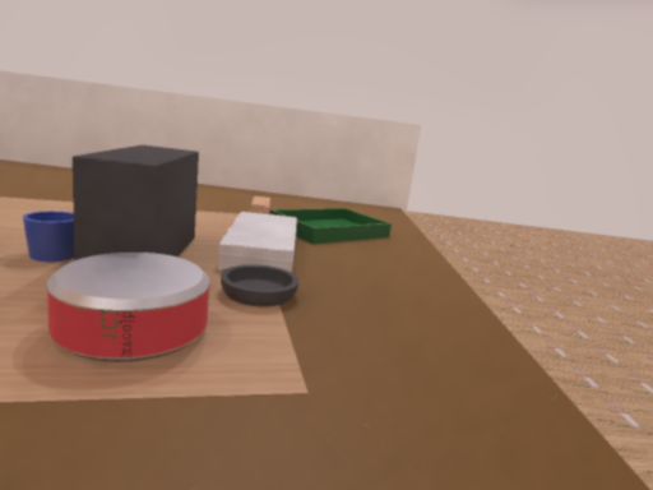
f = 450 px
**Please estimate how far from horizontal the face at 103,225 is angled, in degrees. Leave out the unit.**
90

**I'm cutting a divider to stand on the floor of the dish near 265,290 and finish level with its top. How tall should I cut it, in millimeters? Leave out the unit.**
10

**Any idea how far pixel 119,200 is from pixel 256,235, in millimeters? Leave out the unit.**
133

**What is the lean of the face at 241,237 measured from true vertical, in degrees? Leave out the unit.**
90

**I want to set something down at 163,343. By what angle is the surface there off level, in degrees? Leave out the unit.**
90

